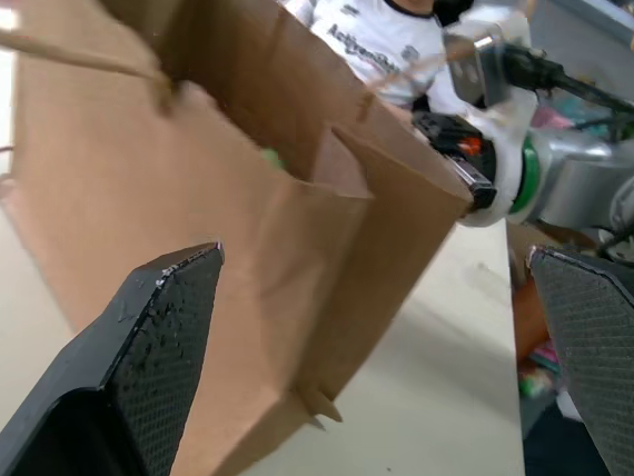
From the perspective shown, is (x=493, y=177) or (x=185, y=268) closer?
(x=185, y=268)

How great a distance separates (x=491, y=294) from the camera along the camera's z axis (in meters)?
0.446

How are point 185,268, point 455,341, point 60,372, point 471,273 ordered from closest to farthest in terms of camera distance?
point 60,372
point 185,268
point 455,341
point 471,273

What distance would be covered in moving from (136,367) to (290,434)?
0.178 meters

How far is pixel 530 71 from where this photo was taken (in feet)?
0.816

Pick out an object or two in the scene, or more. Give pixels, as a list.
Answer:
- bag (199, 187)

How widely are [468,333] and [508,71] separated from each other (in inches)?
8.53

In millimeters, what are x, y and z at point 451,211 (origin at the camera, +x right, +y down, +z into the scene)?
(43, -8, 140)

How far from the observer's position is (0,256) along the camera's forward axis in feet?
0.769

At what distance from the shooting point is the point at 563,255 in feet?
0.288

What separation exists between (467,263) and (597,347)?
16.31 inches

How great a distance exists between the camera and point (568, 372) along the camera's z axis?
0.084m

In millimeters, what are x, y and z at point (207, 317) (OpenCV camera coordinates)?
(-22, 16, 90)

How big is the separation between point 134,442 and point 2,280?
210 mm

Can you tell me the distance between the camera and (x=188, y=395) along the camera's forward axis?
0.258ft

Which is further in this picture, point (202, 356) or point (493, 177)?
point (493, 177)

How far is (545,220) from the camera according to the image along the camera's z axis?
0.918 feet

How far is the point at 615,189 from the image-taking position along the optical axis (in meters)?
0.264
